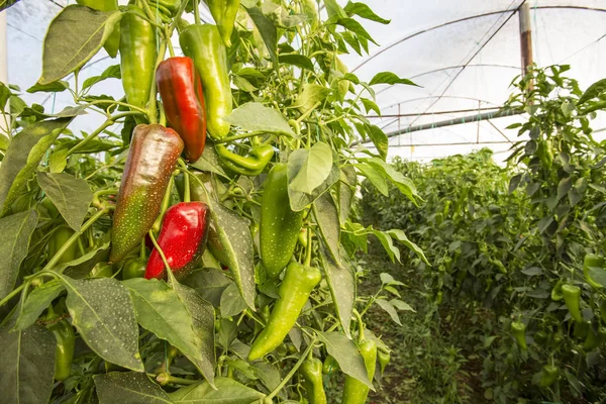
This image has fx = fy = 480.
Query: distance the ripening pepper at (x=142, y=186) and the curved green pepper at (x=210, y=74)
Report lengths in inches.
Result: 6.3 in
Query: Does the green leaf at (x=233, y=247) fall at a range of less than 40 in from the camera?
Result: yes
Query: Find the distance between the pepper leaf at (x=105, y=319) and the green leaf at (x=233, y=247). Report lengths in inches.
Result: 5.4 in
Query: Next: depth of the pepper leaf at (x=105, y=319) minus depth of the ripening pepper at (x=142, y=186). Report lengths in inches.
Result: -2.5 in
